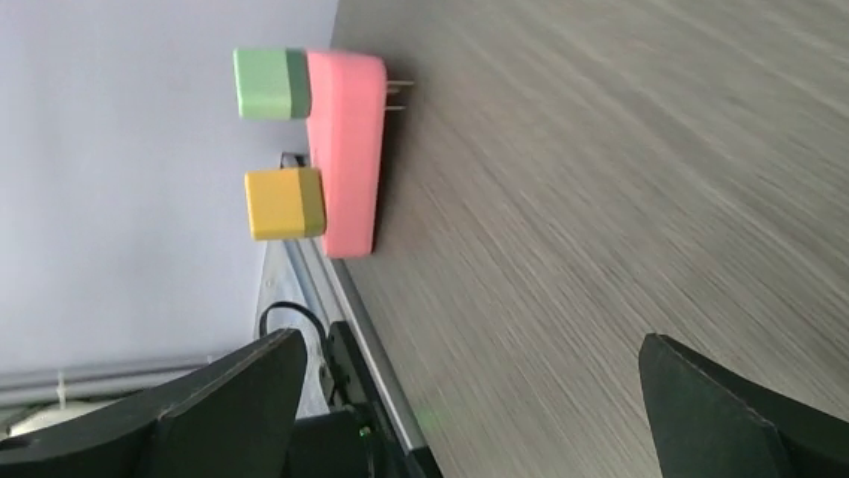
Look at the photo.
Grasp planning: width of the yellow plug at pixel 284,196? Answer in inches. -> 2 inches or so.
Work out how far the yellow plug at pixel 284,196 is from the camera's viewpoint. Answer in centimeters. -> Its depth is about 37 centimeters.
